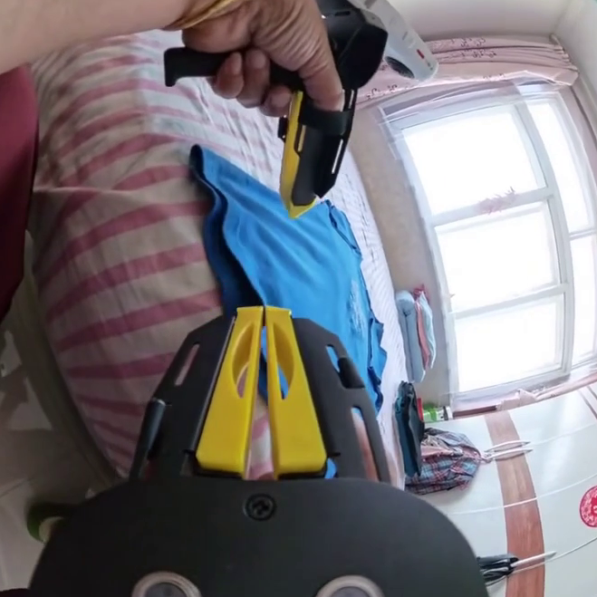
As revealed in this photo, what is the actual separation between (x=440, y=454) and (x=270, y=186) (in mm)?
1940

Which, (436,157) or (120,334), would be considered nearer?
(120,334)

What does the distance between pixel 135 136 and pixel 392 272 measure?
8.519ft

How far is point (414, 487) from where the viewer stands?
4.499 ft

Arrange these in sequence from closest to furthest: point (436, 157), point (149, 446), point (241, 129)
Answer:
point (149, 446)
point (241, 129)
point (436, 157)

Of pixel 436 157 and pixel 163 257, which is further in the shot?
pixel 436 157

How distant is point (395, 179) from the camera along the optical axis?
7.548 ft

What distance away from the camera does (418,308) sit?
1.973m

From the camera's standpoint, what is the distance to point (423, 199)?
2.371 m

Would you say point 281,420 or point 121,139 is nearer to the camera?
point 281,420

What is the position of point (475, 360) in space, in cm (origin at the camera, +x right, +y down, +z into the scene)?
(201.9, 65.1, 248.0)

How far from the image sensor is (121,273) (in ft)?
0.532

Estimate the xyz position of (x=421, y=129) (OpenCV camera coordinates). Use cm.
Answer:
(140.2, -182.4, 230.5)

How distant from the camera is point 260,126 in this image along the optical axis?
1.357 feet

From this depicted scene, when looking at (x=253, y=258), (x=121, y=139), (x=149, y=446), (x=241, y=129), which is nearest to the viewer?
(x=149, y=446)

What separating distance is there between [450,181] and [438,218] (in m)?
0.437

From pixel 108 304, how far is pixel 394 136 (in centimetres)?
283.4

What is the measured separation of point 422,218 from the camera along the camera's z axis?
2.312 meters

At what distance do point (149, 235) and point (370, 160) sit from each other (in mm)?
2670

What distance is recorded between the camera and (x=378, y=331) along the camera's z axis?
0.919 m

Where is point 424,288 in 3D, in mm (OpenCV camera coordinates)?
(1282, -110, 2443)

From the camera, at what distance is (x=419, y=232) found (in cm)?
235.6

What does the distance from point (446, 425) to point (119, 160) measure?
268.2 cm
